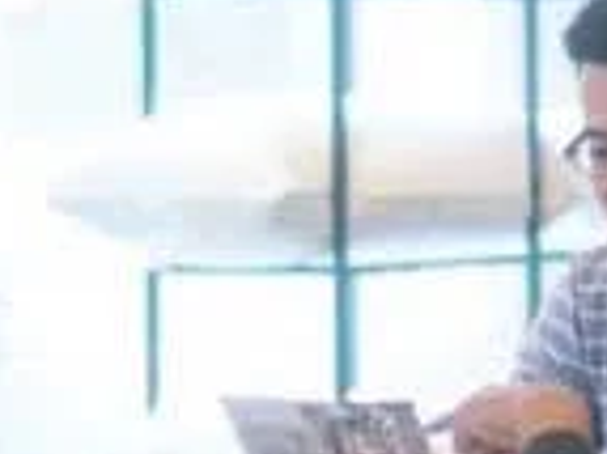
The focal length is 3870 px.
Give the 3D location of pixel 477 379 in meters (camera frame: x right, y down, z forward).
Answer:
(0.20, 0.18, 4.44)

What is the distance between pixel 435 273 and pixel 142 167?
67 cm

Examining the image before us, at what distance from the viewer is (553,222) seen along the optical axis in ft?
15.1

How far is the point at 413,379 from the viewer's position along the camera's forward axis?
4464 mm

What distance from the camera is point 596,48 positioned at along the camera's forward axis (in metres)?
3.51

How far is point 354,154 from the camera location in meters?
4.29

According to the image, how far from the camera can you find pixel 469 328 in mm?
4585

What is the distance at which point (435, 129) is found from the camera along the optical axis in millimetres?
4387

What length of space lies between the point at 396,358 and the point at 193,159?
1.46 feet

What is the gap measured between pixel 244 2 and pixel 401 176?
0.43m

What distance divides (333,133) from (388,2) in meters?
0.50

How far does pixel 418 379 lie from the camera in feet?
14.6

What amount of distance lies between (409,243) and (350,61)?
0.23 meters

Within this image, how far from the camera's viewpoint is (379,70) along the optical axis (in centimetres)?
476

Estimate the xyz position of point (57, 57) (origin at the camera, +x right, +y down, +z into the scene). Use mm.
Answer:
(-294, -203, 4669)

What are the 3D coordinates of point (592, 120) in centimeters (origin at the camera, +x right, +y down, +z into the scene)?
(26, -10, 353)

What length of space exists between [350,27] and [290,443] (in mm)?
1571

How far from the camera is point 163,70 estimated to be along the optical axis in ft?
15.2
